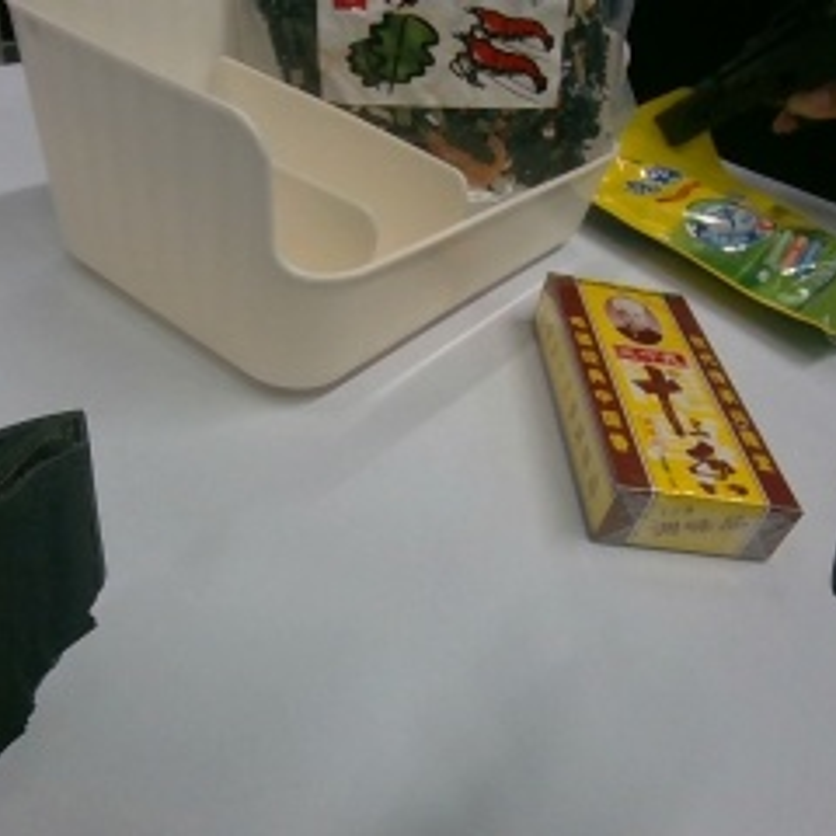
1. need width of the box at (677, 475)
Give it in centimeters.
I'd put it at 6.2 cm.
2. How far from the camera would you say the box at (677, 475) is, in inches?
Somewhere near 8.6 in.
